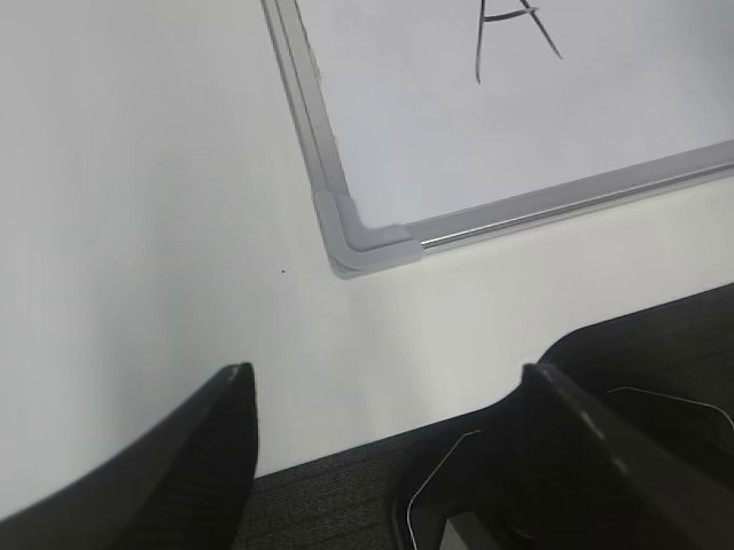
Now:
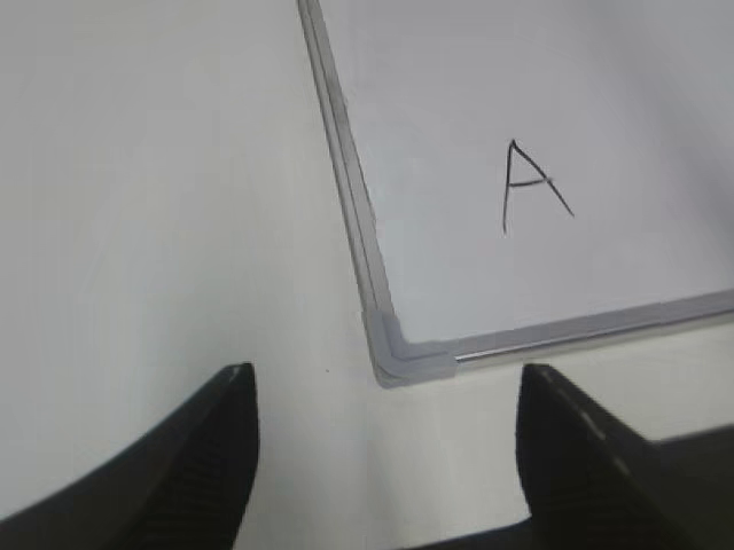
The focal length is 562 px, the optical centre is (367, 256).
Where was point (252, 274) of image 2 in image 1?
[175, 153]
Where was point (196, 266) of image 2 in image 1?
[104, 146]
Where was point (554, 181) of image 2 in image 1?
[537, 11]
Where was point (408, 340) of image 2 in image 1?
[366, 226]
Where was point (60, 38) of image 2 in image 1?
out of view
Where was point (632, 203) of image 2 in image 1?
[629, 35]
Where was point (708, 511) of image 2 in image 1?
on the gripper
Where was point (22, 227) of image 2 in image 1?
out of view
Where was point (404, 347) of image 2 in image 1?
[361, 234]
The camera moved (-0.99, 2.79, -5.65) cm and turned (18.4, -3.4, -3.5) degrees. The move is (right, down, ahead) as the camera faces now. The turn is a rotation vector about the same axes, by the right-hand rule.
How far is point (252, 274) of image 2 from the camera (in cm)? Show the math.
In image 1: (175, 153)
Lens distortion: small
Corrected for the turn = (175, 153) rotated by (-18.4, 3.4, 3.5) degrees = (214, 325)
Disparity in y = 325 - 274 = 51 px
Pixels from centre = 325 - 256 = 69 px
Depth = (focal length · move down - pixels from centre · move ahead) / disparity = (562 · 2.79 - 69 · (-5.65)) / 51 = (1567.98 - (-389.85)) / 51 = 1957.83 / 51 = 38.4 cm
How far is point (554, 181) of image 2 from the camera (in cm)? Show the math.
In image 1: (537, 11)
Lens distortion: small
Corrected for the turn = (537, 11) rotated by (-18.4, 3.4, 3.5) degrees = (568, 213)
Disparity in y = 213 - 181 = 32 px
Pixels from centre = 213 - 256 = -43 px
Depth = (focal length · move down - pixels from centre · move ahead) / disparity = (562 · 2.79 - (-43) · (-5.65)) / 32 = (1567.98 - 242.95) / 32 = 1325.03 / 32 = 41.4 cm
